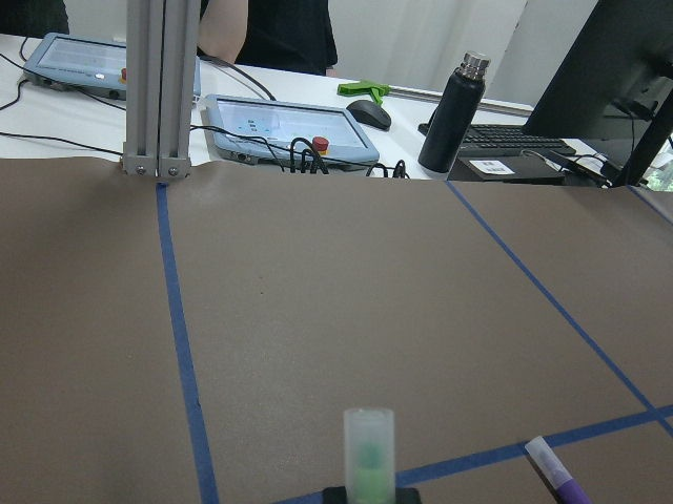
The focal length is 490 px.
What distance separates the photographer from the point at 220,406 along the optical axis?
33.8 centimetres

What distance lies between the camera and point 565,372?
1.494 ft

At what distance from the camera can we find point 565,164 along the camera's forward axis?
108.4 centimetres

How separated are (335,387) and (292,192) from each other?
0.279m

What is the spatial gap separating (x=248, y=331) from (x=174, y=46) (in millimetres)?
274

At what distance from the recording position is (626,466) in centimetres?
38.5

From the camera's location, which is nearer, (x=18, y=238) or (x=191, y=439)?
(x=191, y=439)

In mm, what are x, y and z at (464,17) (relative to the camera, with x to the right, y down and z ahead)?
(590, -1096, 2252)

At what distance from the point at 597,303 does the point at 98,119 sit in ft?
2.626

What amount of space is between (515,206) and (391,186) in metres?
0.192

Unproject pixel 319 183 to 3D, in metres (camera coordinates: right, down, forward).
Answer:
(-0.022, -0.090, 0.619)

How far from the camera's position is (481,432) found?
0.376m

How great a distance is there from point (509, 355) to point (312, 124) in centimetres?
63.8

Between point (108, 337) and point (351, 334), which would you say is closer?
point (108, 337)

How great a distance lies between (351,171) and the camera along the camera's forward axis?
890 millimetres

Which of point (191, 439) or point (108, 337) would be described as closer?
point (191, 439)

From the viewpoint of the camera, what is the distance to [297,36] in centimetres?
134.7

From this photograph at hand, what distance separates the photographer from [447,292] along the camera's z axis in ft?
1.666

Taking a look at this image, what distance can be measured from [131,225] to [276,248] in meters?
0.138

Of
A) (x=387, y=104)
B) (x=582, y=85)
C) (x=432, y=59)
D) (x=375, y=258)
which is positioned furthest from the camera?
(x=432, y=59)

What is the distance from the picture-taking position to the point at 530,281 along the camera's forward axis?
0.561 metres

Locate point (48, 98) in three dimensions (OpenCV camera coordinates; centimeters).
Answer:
(-49.4, -26.9, 83.6)

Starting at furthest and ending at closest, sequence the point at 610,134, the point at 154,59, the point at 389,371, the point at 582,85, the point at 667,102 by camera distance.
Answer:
the point at 610,134 > the point at 667,102 > the point at 582,85 > the point at 154,59 > the point at 389,371
